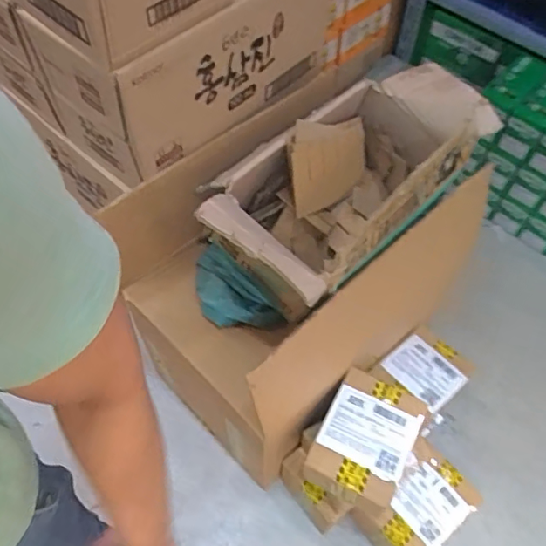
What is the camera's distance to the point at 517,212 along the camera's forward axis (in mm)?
1575

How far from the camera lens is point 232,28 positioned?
83.9cm

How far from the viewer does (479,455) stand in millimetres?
1305

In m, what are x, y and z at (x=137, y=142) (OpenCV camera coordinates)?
(-0.214, -0.206, 0.845)

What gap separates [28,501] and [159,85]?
582 mm

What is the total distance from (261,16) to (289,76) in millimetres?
167

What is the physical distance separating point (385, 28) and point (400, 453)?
132.8 cm

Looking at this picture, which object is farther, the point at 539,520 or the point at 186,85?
the point at 539,520

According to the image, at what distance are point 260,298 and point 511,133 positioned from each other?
0.903 meters

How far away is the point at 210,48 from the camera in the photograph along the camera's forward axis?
83.0 cm

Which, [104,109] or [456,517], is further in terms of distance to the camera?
[456,517]

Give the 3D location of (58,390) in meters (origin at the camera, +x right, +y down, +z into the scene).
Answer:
(-0.134, 0.073, 0.334)

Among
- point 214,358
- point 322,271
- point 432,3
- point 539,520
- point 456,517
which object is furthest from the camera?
point 432,3

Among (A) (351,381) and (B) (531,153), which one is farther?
(B) (531,153)

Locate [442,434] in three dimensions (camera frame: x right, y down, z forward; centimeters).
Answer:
(40.9, 39.0, 129.3)

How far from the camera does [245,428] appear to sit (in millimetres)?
923

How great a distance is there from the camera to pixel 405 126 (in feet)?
3.222

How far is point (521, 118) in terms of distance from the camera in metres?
1.418

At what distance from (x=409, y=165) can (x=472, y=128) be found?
0.430 ft

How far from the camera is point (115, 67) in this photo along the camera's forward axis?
71.8 centimetres

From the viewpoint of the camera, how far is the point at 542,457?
130.6cm

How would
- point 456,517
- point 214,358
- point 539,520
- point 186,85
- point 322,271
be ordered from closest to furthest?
point 322,271, point 186,85, point 214,358, point 456,517, point 539,520

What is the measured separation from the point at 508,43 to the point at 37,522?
162.3 centimetres
